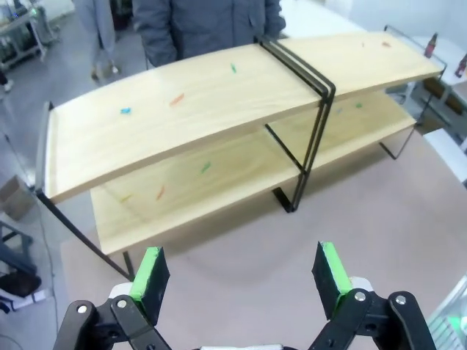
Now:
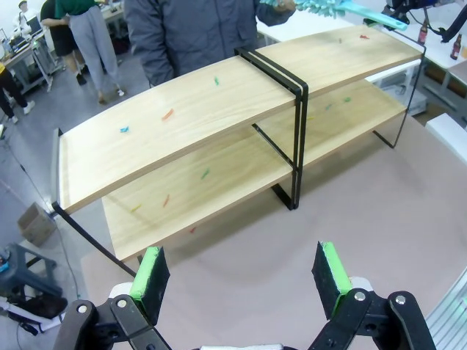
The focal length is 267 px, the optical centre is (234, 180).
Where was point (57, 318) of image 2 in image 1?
[30, 296]
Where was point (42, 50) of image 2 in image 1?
[40, 18]
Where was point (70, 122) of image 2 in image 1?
[62, 96]
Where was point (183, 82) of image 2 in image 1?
[194, 65]
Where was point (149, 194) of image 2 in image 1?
[142, 184]
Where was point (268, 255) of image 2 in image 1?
[262, 259]
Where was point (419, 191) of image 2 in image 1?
[417, 206]
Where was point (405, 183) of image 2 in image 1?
[405, 197]
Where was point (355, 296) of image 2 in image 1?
on the gripper
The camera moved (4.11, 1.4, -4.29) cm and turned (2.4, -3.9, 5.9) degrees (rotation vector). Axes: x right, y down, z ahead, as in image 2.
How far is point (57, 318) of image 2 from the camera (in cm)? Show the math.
Same point in image 1: (30, 296)
Lens distortion: too large to triangulate
Depth: about 128.7 cm
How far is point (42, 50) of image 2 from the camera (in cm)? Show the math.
Same point in image 1: (40, 18)
Lens distortion: too large to triangulate
Depth: about 279.0 cm
